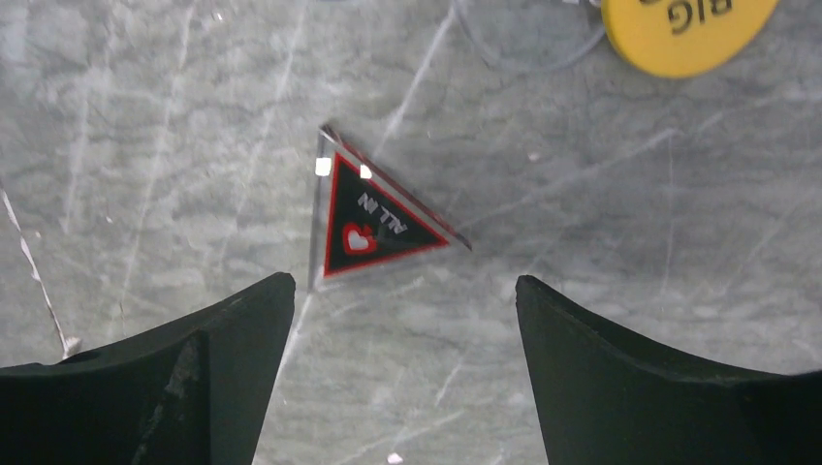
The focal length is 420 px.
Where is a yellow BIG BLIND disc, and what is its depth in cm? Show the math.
Pixel: (675, 36)
Endpoints: (609, 39), (752, 39)
Size in pixels = 752 - 609 = 143 px
Physical size: about 4.2 cm
Distance = focal length * physical size / size in pixels = 420 * 4.2 / 143 = 12.3 cm
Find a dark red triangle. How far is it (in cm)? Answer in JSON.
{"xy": [378, 232], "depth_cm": 16.6}
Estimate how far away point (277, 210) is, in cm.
16.7
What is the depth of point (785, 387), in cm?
4.2
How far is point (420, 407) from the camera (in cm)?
21.2
